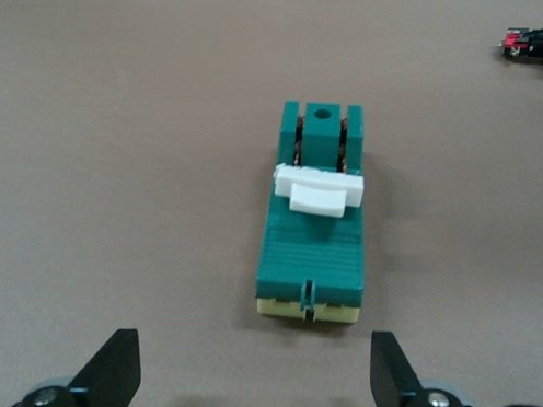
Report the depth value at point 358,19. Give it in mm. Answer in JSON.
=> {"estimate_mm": 400}
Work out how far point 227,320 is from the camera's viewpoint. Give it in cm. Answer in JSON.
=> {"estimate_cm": 19}
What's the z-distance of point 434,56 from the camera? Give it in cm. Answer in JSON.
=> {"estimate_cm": 35}
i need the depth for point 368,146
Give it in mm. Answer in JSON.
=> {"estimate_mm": 271}
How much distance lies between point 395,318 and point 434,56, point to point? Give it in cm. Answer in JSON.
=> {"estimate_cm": 25}
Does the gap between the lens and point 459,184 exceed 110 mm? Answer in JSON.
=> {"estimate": true}
